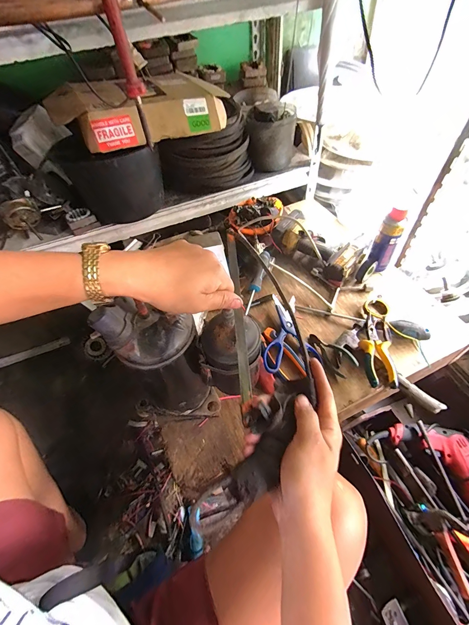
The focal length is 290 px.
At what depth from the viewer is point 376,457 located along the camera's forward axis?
69.1cm

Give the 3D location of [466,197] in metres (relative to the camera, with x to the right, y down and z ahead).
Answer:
(0.711, -0.352, 0.875)

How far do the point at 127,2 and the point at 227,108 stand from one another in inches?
15.98

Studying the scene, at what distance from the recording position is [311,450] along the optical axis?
248mm

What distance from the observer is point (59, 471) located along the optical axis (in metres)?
0.79

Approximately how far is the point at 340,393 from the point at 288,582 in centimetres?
34.6

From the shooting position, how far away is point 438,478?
2.026 ft

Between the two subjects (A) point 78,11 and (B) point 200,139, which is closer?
(A) point 78,11

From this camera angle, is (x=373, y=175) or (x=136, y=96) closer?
(x=136, y=96)

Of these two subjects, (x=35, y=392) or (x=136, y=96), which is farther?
(x=35, y=392)

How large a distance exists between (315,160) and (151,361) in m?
0.79

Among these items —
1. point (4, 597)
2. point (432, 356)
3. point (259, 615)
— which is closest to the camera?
point (4, 597)

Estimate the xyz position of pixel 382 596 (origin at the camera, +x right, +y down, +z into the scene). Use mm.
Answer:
(298, 571, 575)

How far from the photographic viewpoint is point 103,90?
611 millimetres

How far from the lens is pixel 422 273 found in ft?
2.67

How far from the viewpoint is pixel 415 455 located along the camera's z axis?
65.3 cm

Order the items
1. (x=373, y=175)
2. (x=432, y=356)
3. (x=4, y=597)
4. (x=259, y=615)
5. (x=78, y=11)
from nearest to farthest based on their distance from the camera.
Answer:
(x=4, y=597) < (x=259, y=615) < (x=78, y=11) < (x=432, y=356) < (x=373, y=175)

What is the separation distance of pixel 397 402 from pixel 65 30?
104.2 centimetres

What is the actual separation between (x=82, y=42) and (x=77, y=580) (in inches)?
31.51

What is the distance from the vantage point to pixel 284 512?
0.25 metres

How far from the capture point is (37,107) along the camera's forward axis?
2.209 feet

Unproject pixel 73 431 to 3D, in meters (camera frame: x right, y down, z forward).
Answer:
(-0.477, 0.352, 0.848)

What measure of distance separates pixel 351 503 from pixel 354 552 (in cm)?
5.3
